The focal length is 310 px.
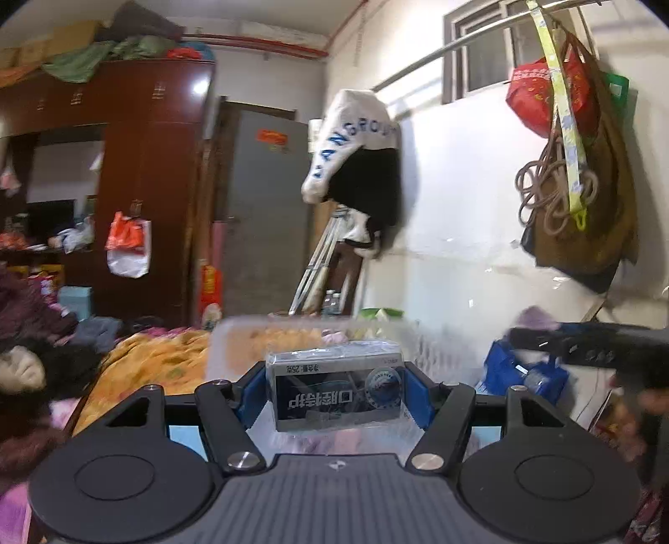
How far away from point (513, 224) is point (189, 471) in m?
1.020

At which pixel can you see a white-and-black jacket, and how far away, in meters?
(356, 168), 1.329 meters

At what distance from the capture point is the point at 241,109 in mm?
2426

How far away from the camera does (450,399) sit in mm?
90

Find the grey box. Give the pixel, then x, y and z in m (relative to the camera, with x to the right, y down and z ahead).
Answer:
[337,387], at (0.001, 0.037, 0.123)

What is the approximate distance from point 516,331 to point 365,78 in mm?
2172

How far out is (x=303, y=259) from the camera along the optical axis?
2848 mm

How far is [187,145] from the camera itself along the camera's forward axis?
6.449 ft

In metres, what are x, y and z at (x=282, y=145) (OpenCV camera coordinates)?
(-0.467, -1.362, 2.529)

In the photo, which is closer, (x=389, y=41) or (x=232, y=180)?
(x=389, y=41)

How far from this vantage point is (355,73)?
1925 millimetres

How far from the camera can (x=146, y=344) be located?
1058 mm

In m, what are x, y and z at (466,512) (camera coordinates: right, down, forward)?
(0.024, 0.040, 0.043)

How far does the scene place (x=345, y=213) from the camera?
72.67 inches

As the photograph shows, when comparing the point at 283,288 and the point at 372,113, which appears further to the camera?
the point at 283,288

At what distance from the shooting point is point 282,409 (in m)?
0.120

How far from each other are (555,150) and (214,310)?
2.523 metres

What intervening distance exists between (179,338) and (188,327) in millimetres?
1342

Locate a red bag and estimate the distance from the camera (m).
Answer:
(540, 96), 0.521 m

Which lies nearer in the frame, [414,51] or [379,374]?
[379,374]
